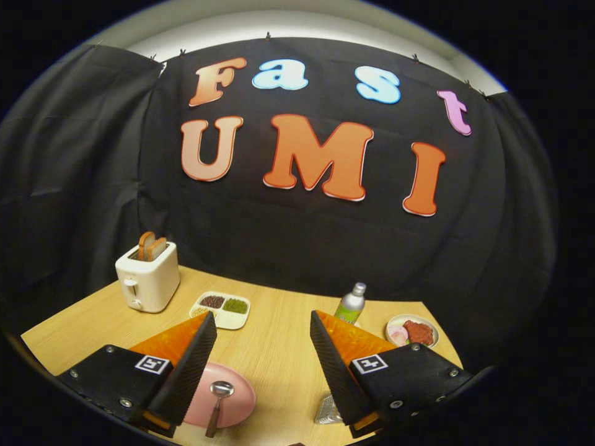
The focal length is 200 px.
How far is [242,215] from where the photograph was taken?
746 mm

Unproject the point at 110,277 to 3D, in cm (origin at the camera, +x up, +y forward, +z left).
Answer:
(-31.9, 66.9, 93.9)

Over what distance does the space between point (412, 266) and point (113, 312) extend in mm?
1035

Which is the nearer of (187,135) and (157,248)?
(157,248)

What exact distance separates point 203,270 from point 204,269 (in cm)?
1.0

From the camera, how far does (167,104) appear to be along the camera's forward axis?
2.154ft

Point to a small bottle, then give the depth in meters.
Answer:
(351,303), 0.416 meters

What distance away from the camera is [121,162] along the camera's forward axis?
633 mm

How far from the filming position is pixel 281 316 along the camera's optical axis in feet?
1.739

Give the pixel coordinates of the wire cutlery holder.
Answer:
[327,411]

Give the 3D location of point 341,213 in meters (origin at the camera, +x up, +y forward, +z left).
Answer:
(0.039, 0.693, -0.152)

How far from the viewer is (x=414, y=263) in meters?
0.699

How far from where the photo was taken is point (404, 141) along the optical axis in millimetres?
602

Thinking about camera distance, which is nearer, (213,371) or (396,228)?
(213,371)

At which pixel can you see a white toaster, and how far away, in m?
[149, 282], 0.376 m

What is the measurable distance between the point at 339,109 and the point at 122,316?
1014mm

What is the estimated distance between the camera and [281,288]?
2.617 ft

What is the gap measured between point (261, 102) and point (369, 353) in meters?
0.827

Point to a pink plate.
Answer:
[235, 399]

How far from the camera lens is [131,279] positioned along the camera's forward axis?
0.350 m

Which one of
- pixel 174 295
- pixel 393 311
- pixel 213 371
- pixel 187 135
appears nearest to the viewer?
pixel 213 371
